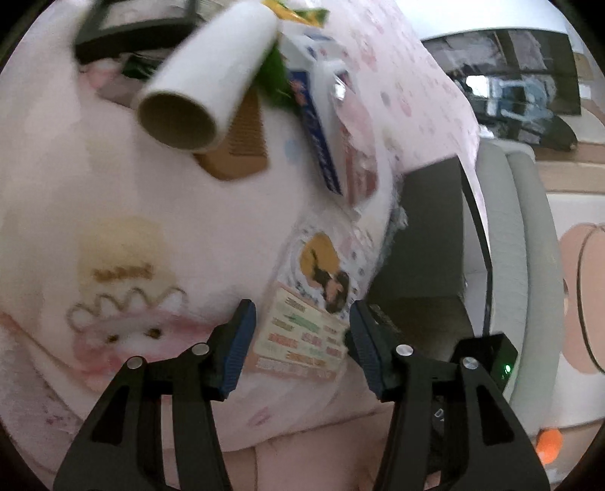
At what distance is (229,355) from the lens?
0.255 feet

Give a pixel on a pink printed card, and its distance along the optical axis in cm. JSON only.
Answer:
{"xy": [300, 340], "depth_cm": 15.1}

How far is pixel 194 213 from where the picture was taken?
10.1 cm

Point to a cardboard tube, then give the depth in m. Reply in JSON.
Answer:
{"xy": [204, 79], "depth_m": 0.065}

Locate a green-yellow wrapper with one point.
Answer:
[298, 11]

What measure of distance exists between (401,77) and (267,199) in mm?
479

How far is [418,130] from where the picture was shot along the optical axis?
40.8 cm

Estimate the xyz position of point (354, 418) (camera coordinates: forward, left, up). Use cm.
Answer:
(23.6, -7.0, -22.3)

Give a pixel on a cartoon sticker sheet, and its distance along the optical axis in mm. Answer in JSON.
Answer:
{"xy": [324, 264], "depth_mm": 171}

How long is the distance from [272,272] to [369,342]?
70 millimetres

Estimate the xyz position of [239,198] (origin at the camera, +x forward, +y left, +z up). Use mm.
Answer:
(120, 33, 26)

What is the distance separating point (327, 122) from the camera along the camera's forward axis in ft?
0.441

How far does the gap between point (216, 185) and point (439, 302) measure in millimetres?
198

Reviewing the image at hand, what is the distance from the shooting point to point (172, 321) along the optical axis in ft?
0.288

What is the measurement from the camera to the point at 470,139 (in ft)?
2.640

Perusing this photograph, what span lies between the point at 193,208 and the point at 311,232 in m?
0.084

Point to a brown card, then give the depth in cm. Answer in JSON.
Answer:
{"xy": [238, 150], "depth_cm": 11.7}

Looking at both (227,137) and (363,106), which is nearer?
(227,137)

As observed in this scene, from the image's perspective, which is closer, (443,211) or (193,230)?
(193,230)

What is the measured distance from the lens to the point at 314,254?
16.3cm

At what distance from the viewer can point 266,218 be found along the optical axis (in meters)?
0.133

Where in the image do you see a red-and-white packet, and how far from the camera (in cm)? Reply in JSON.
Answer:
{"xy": [340, 143], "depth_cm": 13.4}

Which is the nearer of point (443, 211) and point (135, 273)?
point (135, 273)
